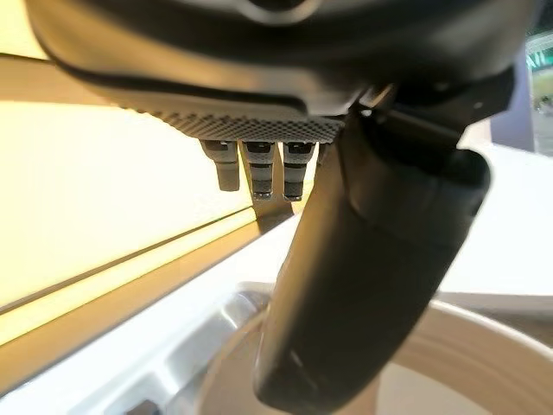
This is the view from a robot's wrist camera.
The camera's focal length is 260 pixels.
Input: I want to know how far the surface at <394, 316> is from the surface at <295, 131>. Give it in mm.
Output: about 58 millimeters
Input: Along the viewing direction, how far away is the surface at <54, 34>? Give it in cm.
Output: about 4.4 centimeters
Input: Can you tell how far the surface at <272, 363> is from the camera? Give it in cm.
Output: about 7.8 centimeters
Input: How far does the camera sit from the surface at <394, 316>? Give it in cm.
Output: about 6.3 centimeters
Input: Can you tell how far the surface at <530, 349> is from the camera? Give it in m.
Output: about 0.104 meters
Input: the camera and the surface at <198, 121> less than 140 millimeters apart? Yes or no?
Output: yes
